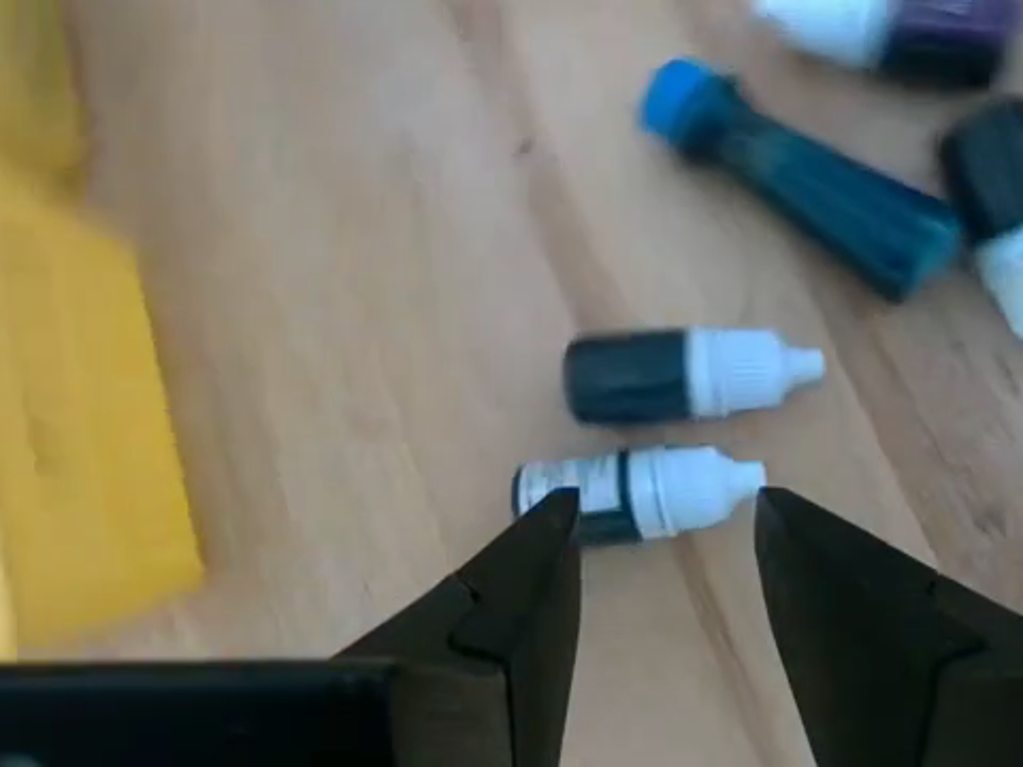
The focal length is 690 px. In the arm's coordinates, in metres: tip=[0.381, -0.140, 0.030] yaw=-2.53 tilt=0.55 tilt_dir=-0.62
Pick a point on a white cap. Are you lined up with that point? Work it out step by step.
White cap: pixel (640, 488)
Where the gripper would land: (677, 511)
Offset right in the image ≈ -0.006 m
Offset up in the image ≈ 0.003 m
Image right, in the arm's axes = (cos(yaw), sin(yaw)) = (cos(-2.53), sin(-2.53)) = (-0.819, -0.574)
Image up, in the arm's axes = (-sin(yaw), cos(yaw)) = (0.574, -0.819)
Move = offset right · image right + offset up · image up = -0.006 · (-0.819, -0.574) + 0.003 · (0.574, -0.819) = (0.007, 0.001) m
Target = tip + move = (0.381, -0.140) + (0.007, 0.001) = (0.388, -0.139) m
Distance to move = √(0.007² + 0.001²) = 0.007 m
Lined up (within 0.02 m)? 0.007 < 0.02, so yes
